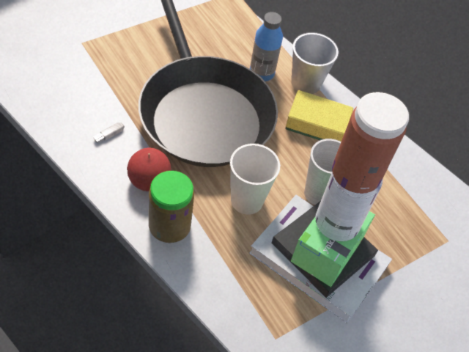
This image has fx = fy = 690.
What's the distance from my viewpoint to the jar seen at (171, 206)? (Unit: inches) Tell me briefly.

It's 38.7 inches away.

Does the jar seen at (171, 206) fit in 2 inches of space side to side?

no

